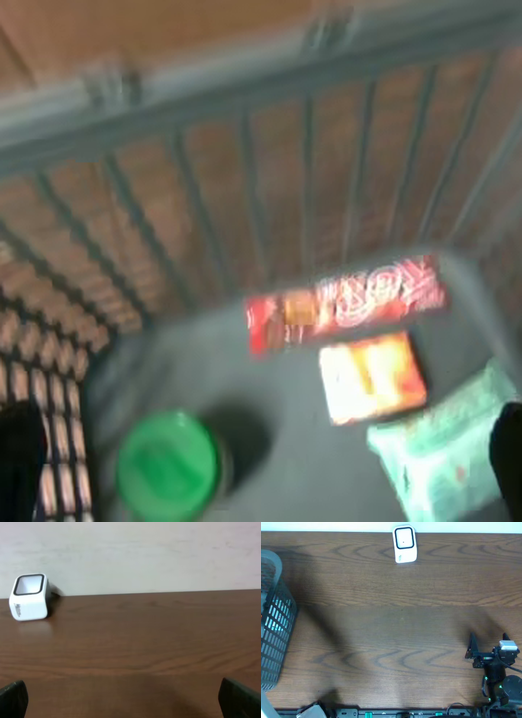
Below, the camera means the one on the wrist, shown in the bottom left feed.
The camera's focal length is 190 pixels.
Q: right shift needed to reach the white scanner @ (30, 597)?
A: no
Q: In the direction the fingers point, how far is the white scanner @ (30, 597) ahead of the jaws in mm?
A: 383 millimeters
